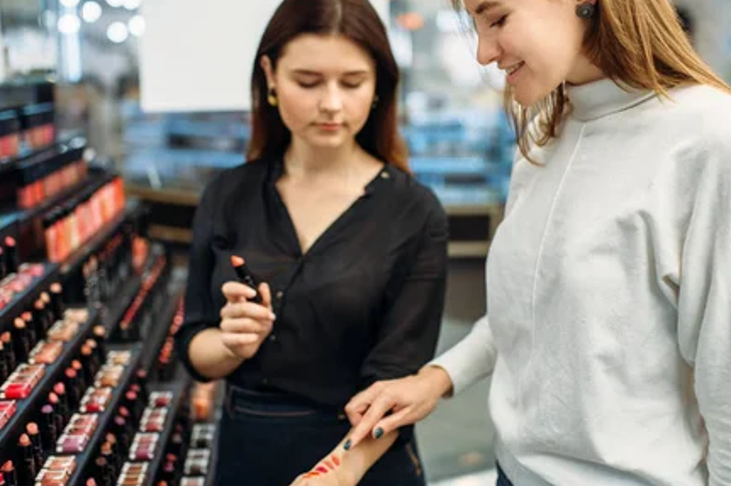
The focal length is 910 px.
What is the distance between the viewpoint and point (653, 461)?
108cm

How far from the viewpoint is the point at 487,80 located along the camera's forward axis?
1.64m

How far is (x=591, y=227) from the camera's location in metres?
1.06

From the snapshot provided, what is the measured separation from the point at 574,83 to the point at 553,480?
504 millimetres

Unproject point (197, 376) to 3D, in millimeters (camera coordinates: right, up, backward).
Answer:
(-314, -251, -1703)

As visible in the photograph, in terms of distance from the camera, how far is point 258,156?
71.2 inches

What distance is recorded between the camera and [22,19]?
274 centimetres

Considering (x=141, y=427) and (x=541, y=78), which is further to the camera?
(x=141, y=427)

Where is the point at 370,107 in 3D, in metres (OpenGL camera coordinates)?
(0.01, 0.25, -1.70)

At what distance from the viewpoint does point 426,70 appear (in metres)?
6.86

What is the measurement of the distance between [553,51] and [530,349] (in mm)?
383

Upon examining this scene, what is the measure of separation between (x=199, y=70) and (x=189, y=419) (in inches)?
40.4

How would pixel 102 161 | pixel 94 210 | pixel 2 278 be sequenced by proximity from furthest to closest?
pixel 102 161 → pixel 94 210 → pixel 2 278

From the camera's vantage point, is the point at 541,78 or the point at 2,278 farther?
the point at 2,278

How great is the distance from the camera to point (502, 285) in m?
1.21

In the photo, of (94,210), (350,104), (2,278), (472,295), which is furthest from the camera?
(472,295)

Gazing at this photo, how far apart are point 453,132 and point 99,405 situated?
5.29 metres

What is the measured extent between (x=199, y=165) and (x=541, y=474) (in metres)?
6.13

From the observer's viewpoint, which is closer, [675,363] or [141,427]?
[675,363]

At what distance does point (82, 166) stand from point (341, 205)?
5.29ft

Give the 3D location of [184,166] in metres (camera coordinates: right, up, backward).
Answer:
(-1.42, 0.60, -7.12)

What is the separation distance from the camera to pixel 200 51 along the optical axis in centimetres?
269

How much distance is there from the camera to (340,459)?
136cm
